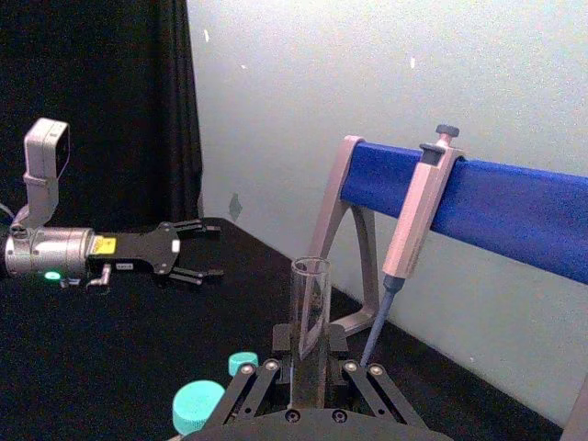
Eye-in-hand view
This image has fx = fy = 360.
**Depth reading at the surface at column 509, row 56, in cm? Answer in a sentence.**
The surface at column 509, row 56 has a depth from the camera of 35.8 centimeters.

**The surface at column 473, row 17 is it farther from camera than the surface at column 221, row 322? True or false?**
false

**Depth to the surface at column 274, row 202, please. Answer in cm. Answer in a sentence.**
Measured from the camera, the surface at column 274, row 202 is 75.6 centimeters away.

